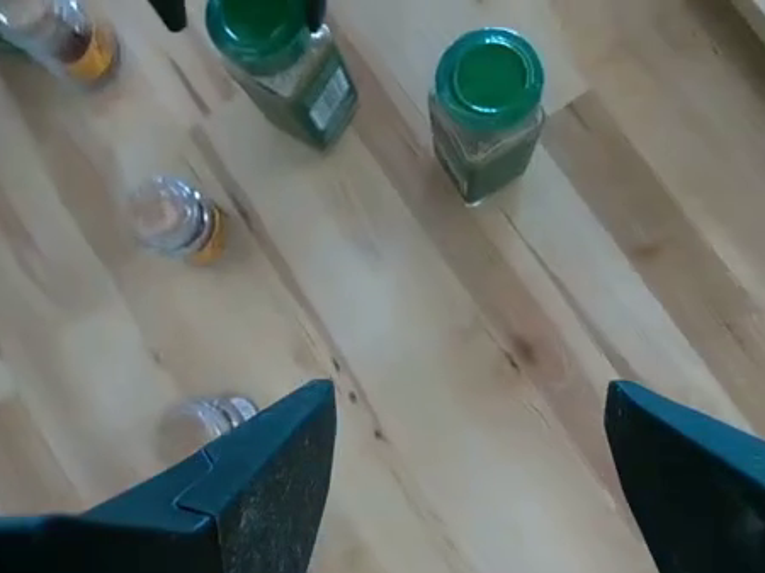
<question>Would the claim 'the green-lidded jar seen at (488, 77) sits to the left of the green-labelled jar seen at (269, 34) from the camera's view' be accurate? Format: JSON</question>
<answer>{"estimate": "no"}</answer>
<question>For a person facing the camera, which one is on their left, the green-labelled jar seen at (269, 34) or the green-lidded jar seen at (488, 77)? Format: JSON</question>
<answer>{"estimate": "the green-lidded jar"}</answer>
